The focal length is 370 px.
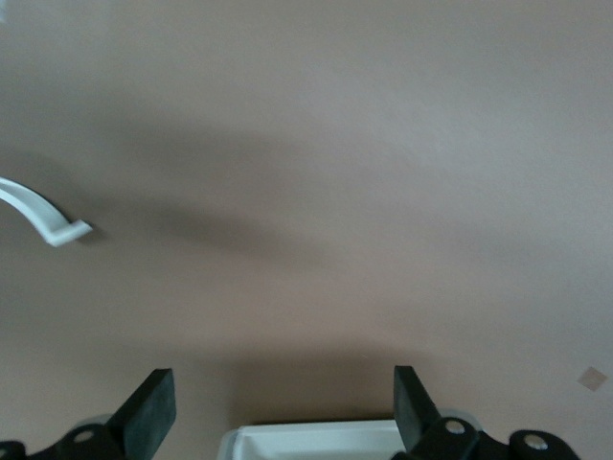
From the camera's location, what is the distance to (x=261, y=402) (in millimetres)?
408

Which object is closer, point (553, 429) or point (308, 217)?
point (308, 217)

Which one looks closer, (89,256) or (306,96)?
(306,96)

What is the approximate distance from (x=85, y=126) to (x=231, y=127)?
12.5 centimetres

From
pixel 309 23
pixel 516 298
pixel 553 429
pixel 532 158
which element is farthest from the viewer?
pixel 553 429

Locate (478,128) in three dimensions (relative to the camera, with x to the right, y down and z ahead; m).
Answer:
(0.155, -0.097, 0.339)

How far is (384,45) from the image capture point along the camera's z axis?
1.033ft

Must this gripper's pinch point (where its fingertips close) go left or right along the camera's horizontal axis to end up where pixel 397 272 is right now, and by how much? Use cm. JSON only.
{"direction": "right", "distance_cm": 9.9}

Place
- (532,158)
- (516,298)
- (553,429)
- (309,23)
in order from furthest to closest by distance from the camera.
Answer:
(553,429) > (516,298) > (532,158) > (309,23)

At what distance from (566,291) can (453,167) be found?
191 millimetres

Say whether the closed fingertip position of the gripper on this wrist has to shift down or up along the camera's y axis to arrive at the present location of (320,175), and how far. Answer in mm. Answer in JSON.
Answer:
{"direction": "up", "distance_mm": 116}

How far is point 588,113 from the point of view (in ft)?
1.12

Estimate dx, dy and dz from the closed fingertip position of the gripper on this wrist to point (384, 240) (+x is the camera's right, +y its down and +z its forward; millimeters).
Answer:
(84, -57, 200)

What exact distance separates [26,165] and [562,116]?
0.49 metres

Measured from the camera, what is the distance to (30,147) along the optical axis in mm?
322

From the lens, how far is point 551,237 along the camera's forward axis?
373 mm

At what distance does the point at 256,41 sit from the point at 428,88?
6.08 inches

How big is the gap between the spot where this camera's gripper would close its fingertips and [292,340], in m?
0.23

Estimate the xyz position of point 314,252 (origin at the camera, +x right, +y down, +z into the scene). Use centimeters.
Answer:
(0.5, 1.8, 36.3)

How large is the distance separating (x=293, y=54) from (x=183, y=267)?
220mm

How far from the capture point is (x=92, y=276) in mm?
358

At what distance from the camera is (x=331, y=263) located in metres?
0.37

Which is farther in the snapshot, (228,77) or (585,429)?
(585,429)

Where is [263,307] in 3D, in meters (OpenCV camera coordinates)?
(-0.046, 0.074, 0.377)

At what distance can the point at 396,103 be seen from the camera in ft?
1.08

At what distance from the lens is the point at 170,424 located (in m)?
0.15

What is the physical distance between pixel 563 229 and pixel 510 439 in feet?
1.12
